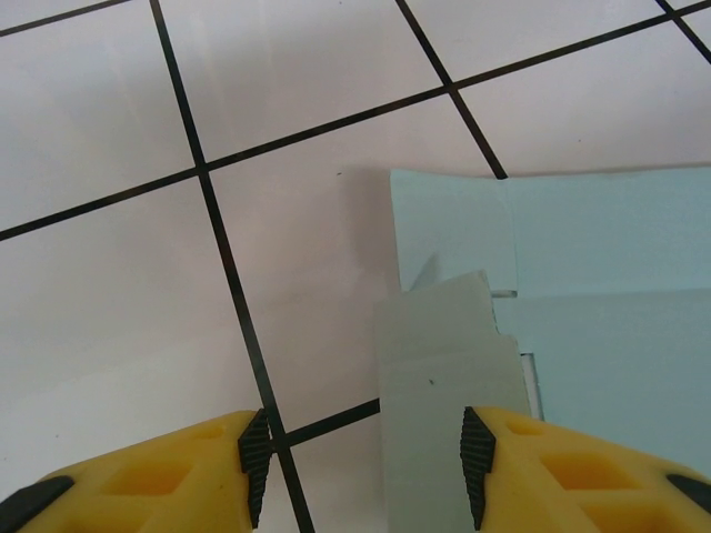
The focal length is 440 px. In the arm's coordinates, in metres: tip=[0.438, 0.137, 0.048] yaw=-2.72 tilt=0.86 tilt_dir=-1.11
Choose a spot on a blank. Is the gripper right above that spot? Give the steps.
Blank: pixel (606, 279)
Going straight down, the gripper lands at: (370, 438)
Gap right in the image ≈ 0.078 m
Gap up in the image ≈ 0.046 m
Image right, in the arm's axes = (cos(yaw), sin(yaw)) = (cos(-2.72), sin(-2.72)) = (-0.912, -0.409)
Image up, in the arm's axes = (-sin(yaw), cos(yaw)) = (0.409, -0.912)
Move = gap right * image right + gap up * image up = 0.078 * (-0.912, -0.409) + 0.046 * (0.409, -0.912) = (-0.052, -0.074) m
Target = tip + move = (0.438, 0.137) + (-0.052, -0.074) = (0.386, 0.063) m
Distance to move = sqrt((-0.052)^2 + (-0.074)^2) = 0.090 m
Lined up (within 0.02 m)? 0.090 >= 0.02, so no
